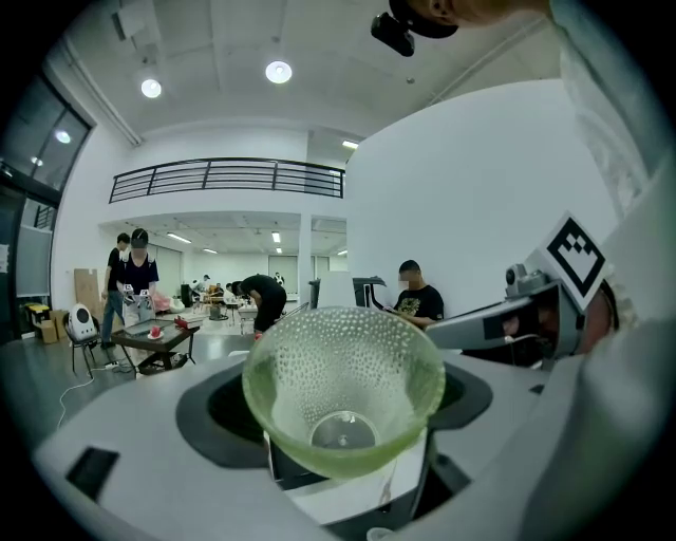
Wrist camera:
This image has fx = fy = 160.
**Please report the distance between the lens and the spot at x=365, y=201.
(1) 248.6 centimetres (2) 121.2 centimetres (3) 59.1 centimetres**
1

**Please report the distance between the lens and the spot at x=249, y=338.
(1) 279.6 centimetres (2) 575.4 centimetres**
1

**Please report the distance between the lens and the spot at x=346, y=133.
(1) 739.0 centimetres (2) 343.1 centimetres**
2

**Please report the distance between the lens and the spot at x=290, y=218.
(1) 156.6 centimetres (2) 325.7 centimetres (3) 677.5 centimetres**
2

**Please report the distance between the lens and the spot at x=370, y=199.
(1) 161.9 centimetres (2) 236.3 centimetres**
2

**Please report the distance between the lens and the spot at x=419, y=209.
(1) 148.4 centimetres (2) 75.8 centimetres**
1

